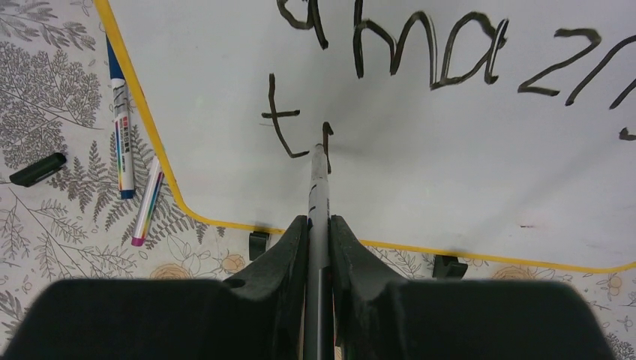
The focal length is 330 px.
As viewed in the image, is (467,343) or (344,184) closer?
(467,343)

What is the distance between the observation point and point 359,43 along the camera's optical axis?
13.5 cm

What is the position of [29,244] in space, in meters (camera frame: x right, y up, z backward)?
(-0.249, -0.052, -0.274)

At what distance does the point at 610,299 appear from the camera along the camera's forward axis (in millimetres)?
275

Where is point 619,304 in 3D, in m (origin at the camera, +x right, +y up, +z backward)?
(0.256, -0.103, -0.275)

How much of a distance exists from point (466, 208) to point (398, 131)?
0.081 m

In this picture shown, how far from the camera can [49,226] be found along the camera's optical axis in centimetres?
27.4

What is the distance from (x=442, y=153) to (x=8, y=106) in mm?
351

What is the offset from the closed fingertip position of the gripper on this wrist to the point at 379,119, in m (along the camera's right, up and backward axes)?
(0.030, 0.050, -0.013)

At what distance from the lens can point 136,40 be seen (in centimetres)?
14.2

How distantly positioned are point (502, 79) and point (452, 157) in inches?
1.91

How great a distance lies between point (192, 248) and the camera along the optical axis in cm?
27.4

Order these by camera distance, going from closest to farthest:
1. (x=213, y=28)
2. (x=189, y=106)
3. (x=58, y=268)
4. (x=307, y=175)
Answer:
(x=213, y=28) → (x=189, y=106) → (x=307, y=175) → (x=58, y=268)

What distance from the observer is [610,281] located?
0.902ft

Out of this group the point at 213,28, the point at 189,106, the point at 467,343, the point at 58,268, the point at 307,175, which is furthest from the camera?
the point at 58,268

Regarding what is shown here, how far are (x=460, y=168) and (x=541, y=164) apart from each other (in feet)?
0.139

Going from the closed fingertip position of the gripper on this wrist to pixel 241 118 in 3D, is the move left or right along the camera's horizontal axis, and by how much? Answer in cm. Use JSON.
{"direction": "left", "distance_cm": 4.1}

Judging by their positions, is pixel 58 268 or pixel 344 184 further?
pixel 58 268

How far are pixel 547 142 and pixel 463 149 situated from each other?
1.61 inches

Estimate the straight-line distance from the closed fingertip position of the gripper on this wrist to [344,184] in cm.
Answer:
5.8

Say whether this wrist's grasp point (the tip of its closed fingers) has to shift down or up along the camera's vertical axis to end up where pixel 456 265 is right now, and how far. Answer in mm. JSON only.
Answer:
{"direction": "down", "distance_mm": 43}

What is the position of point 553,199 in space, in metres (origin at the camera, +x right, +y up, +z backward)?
(0.141, -0.009, -0.195)

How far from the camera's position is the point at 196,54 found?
145 mm

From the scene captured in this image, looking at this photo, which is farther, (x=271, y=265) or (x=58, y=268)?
(x=58, y=268)

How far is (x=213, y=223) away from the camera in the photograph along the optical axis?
248mm

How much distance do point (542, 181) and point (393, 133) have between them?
0.095m

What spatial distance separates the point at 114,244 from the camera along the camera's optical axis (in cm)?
27.4
